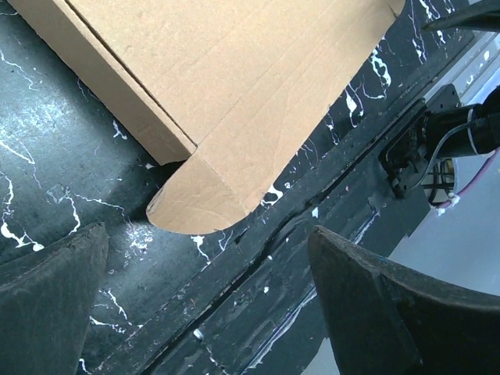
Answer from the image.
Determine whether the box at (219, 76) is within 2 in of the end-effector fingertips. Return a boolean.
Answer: False
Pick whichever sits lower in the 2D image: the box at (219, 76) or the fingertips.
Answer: The fingertips
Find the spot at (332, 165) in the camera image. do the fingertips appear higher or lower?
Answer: Lower
